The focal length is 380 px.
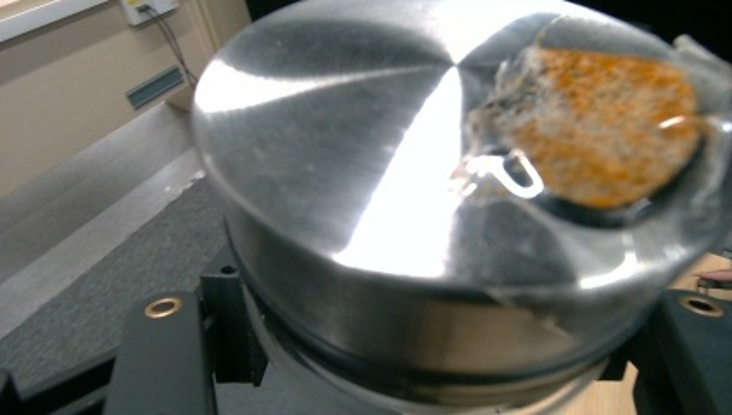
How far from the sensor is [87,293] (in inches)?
44.80

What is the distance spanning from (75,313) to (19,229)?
1.807 feet

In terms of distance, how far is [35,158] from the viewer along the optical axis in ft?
3.88

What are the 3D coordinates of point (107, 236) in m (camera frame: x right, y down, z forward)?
(-0.929, 0.106, 1.344)

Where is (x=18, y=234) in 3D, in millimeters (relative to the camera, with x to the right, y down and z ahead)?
(-1263, 100, 1353)

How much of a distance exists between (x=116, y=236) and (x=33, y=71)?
0.57m

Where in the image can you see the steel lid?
(363, 173)

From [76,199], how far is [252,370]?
5.874 ft

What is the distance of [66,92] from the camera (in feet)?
3.94

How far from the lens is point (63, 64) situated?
1167mm

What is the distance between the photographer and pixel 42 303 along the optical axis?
3.796ft

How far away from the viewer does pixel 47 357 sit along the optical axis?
39.65 inches

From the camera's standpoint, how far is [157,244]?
1255 millimetres

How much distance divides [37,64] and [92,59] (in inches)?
5.94

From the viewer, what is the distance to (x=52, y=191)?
1510 millimetres
